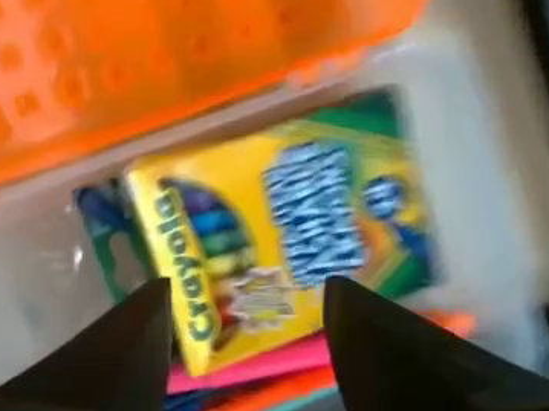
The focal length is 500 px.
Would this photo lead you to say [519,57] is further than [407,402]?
Yes

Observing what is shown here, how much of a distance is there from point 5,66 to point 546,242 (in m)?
0.236

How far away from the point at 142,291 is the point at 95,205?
96 mm

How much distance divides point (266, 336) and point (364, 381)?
0.056 meters

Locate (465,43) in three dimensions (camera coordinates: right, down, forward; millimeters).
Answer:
(78, -67, 217)

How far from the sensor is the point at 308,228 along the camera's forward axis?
0.481 ft

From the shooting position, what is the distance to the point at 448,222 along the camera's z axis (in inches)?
8.75

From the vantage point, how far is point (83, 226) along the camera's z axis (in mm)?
182

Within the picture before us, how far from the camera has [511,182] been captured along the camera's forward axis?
228 mm

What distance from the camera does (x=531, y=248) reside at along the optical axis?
0.232m

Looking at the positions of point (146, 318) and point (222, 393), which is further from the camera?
point (222, 393)

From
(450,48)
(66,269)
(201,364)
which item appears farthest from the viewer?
(450,48)

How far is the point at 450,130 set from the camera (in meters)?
0.219

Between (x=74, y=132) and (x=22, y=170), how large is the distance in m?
0.024

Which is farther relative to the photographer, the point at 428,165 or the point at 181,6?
the point at 428,165

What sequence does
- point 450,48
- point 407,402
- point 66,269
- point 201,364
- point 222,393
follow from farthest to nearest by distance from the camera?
1. point 450,48
2. point 66,269
3. point 222,393
4. point 201,364
5. point 407,402

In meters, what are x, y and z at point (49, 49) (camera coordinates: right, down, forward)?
(-0.083, -0.058, 0.173)

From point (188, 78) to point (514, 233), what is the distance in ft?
0.509

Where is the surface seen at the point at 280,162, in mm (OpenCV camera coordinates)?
(1, -12, 144)

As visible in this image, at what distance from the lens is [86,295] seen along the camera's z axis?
0.184 metres

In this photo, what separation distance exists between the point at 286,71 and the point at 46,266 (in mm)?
120

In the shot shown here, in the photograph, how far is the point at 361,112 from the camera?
0.155 m

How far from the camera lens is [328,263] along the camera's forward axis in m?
0.148
